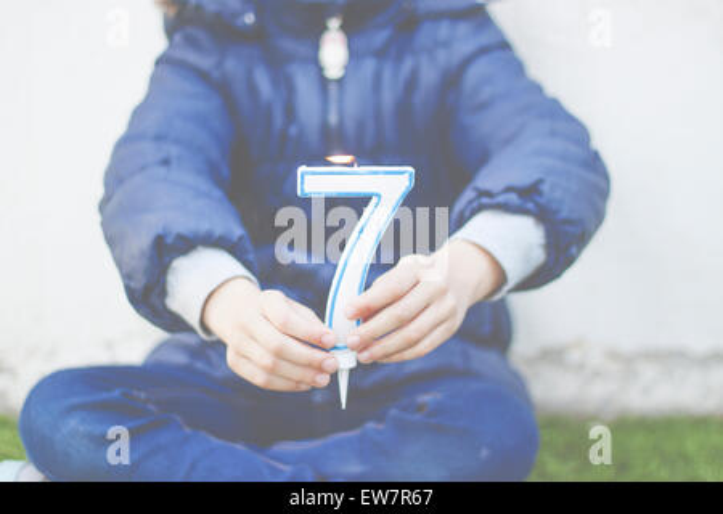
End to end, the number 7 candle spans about sixteen centimetres.
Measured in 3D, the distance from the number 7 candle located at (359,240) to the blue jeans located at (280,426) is nineteen centimetres.
